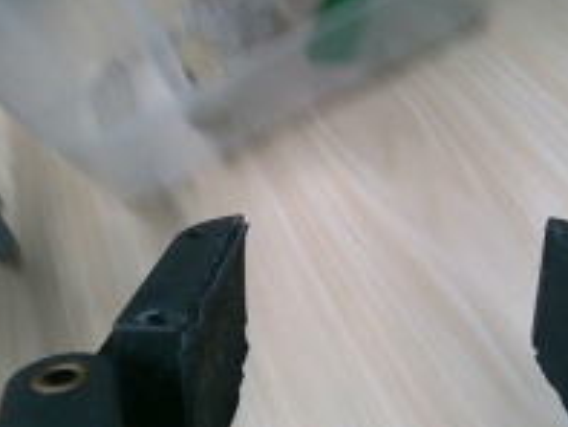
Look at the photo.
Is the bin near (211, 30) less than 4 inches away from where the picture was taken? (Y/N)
N

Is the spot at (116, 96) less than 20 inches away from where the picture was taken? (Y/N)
Y

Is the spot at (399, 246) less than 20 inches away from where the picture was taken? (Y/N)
Y

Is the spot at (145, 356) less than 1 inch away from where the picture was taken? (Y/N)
N

